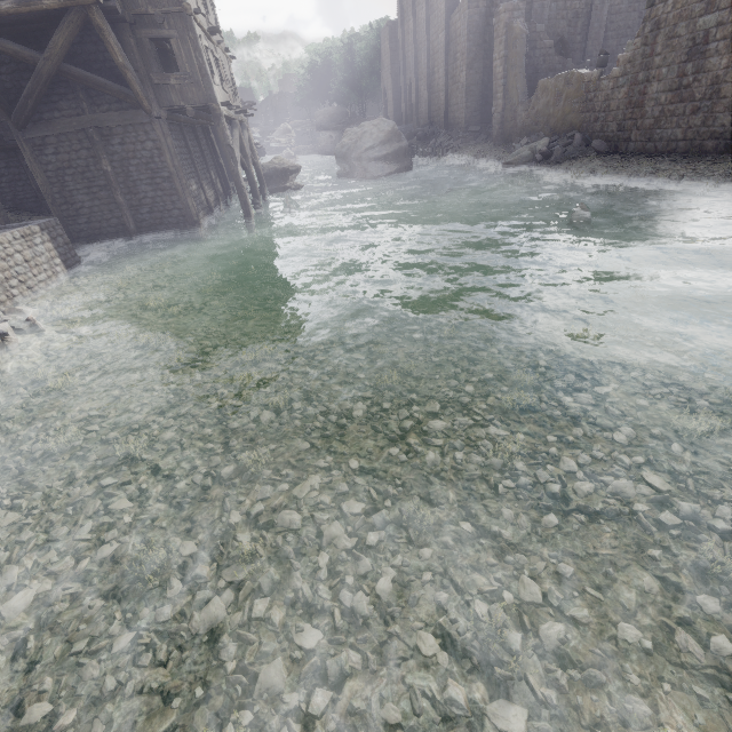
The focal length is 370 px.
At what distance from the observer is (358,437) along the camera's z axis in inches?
194

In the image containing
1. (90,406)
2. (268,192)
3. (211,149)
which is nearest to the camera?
(90,406)

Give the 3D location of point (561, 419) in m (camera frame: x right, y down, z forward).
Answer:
(2.60, 0.71, 4.88)

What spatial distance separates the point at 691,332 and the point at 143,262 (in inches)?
600

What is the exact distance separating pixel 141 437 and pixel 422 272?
306 inches

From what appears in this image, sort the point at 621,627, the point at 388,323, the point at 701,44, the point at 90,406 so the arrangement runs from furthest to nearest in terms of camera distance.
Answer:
the point at 701,44
the point at 388,323
the point at 90,406
the point at 621,627

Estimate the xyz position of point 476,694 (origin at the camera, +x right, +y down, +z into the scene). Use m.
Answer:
(0.79, 2.36, 2.62)

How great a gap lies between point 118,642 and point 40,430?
3932 mm

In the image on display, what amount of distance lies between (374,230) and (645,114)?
12.7 m

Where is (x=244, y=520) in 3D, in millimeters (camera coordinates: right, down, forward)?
(-1325, 1685, 3980)

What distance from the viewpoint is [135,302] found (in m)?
9.78

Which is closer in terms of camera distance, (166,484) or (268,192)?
(166,484)

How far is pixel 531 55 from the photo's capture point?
77.9ft

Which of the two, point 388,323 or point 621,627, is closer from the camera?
point 621,627

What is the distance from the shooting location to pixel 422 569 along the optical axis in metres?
3.40

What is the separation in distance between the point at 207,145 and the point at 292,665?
80.7 ft

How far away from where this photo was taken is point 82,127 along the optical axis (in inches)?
539

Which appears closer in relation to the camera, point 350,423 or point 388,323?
point 350,423

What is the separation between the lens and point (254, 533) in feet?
12.6

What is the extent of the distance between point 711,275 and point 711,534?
708 cm

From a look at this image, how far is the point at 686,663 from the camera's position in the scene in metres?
2.67

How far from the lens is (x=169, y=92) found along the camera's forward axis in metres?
13.8

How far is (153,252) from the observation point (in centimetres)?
1408
